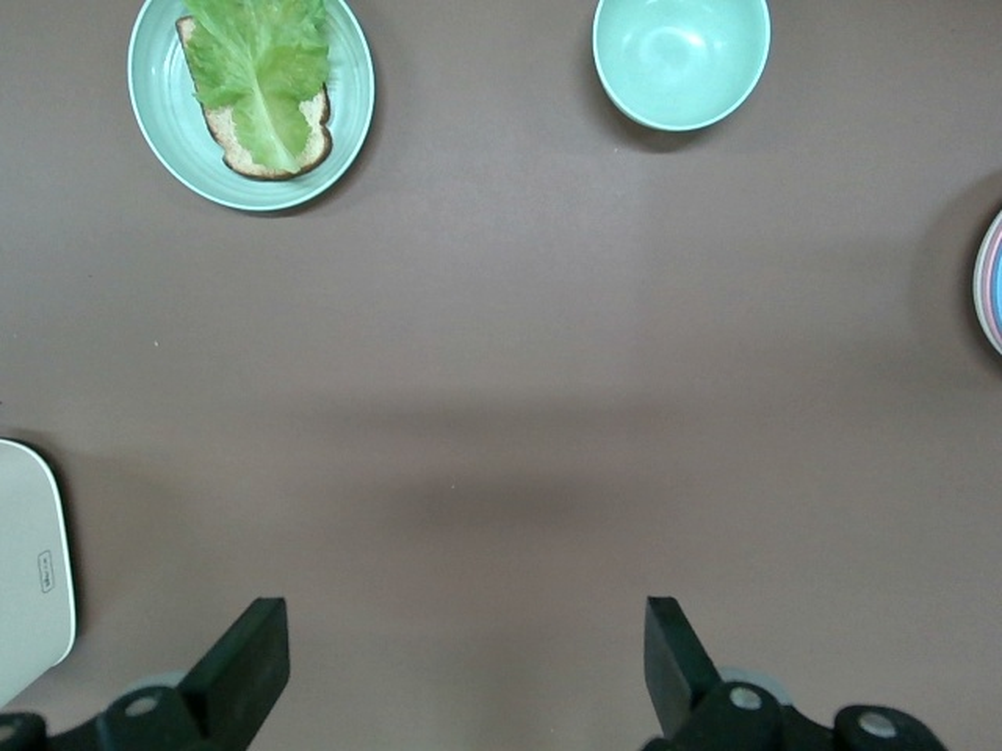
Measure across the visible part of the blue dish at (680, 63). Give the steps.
Physical size ≈ 12.8 cm
Edge pixels: (597, 65), (764, 65)
Apparent size = 764 - 597 = 167 px
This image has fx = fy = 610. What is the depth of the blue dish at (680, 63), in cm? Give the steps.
Distance from the camera = focal length × physical size / apparent size = 610 × 12.8 / 167 = 46.8 cm
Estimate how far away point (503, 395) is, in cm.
55.4
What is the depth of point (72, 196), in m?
0.53
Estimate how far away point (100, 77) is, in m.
0.51
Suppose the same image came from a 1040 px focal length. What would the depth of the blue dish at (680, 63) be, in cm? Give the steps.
Distance from the camera = focal length × physical size / apparent size = 1040 × 12.8 / 167 = 79.7 cm
